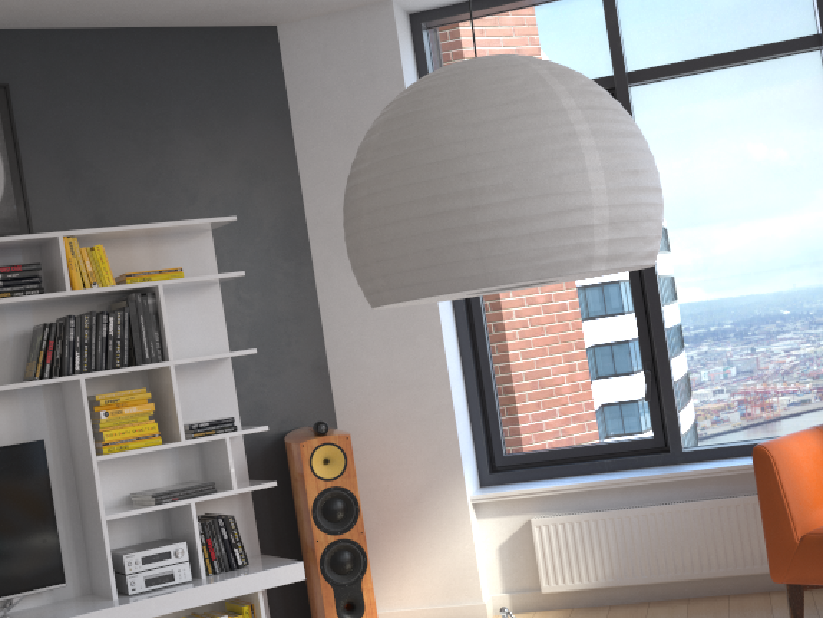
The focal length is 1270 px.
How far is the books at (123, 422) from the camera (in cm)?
552.2
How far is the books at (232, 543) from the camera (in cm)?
572.1
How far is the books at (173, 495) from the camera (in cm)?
561.0
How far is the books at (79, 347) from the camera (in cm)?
541.6
